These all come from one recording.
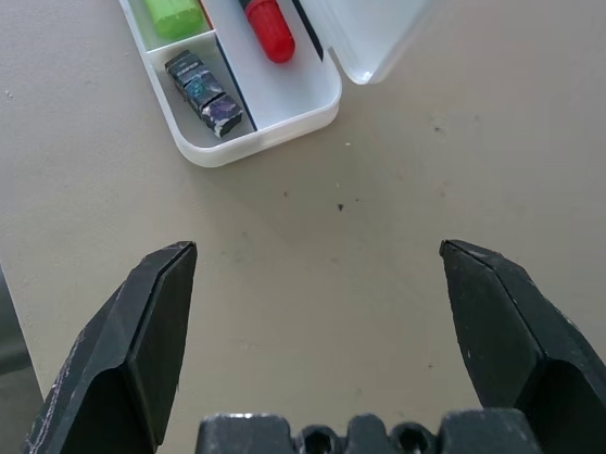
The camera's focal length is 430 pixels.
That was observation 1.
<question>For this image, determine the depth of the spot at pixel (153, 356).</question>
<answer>8.4 cm or so.</answer>
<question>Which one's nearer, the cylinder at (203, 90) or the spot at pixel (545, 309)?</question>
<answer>I'd say the spot at pixel (545, 309).</answer>
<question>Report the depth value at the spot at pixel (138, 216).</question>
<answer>20.3 cm.</answer>
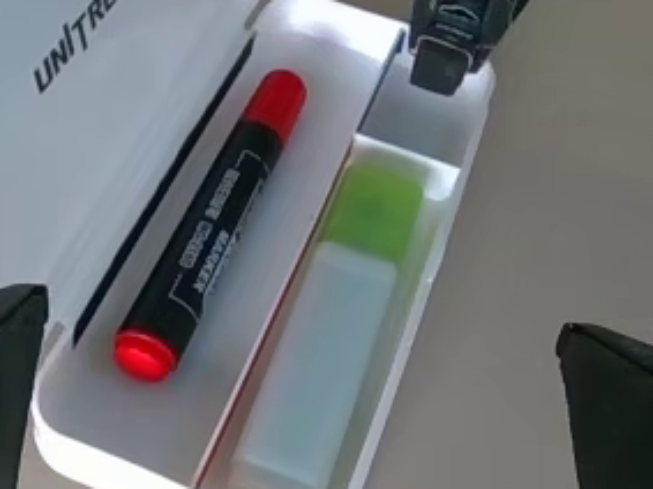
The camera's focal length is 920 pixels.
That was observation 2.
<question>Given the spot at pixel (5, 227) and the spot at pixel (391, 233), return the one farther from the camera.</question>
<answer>The spot at pixel (391, 233), it's more distant.</answer>
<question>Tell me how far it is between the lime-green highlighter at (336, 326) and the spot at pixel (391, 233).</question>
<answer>Roughly 3.9 cm in a straight line.</answer>
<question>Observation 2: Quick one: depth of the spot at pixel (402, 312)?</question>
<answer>26.8 cm.</answer>
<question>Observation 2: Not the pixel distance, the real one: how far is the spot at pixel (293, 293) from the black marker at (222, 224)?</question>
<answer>Best guess: 2.9 cm.</answer>
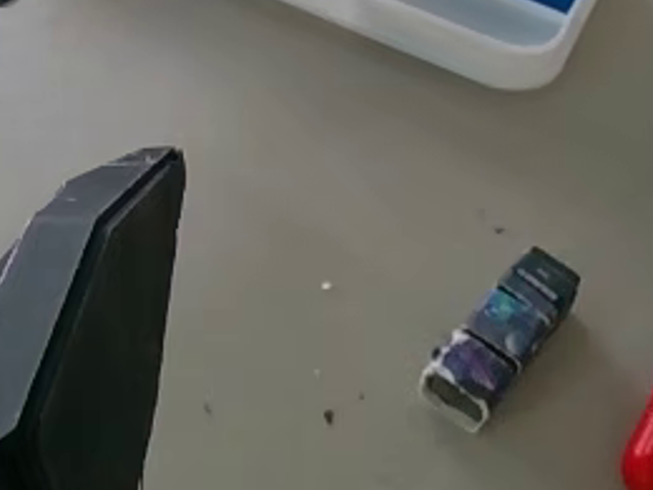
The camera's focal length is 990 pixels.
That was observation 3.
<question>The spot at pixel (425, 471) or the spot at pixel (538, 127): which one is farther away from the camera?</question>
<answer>The spot at pixel (538, 127), by depth.</answer>
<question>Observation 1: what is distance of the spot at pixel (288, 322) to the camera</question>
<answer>Depth: 19.5 cm.</answer>
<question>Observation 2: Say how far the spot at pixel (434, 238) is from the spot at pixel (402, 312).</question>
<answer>The distance is about 3.1 cm.</answer>
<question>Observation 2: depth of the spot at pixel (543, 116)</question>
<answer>Close to 34.1 cm.</answer>
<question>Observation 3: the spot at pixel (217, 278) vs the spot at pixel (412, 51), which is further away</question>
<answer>I think the spot at pixel (412, 51).</answer>
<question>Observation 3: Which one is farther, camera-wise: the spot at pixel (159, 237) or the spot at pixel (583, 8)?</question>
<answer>The spot at pixel (583, 8) sits farther back.</answer>
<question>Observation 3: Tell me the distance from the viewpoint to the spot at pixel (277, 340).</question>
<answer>That's 24.2 cm.</answer>
